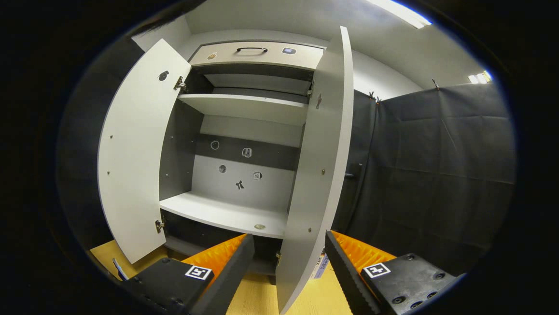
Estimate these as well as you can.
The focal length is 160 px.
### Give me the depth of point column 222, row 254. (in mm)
95

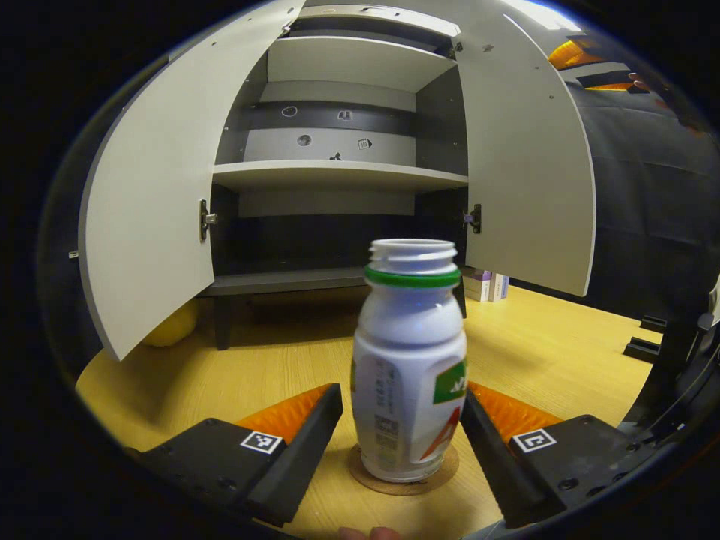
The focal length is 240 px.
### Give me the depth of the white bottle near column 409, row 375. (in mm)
85

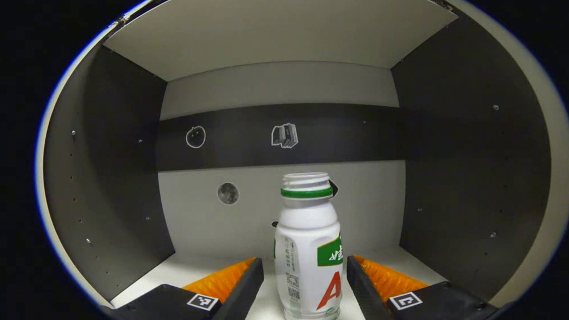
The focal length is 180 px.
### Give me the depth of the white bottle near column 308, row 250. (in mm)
111

